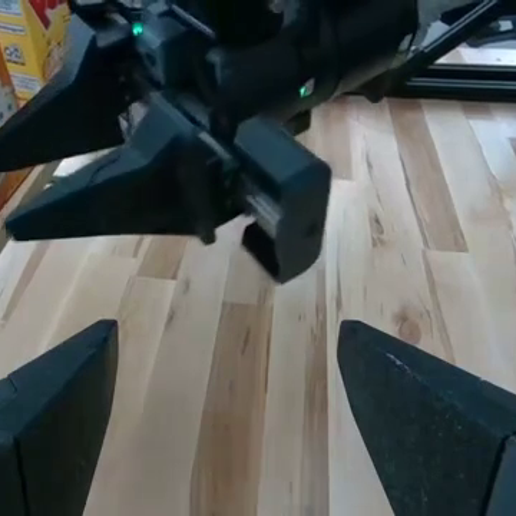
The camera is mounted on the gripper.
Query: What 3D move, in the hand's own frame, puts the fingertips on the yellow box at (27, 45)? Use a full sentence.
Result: The end effector reaches the yellow box at (27, 45) with its fingertips after moving 12.6 centimetres to the left, 8.8 centimetres up and 25.9 centimetres forward.
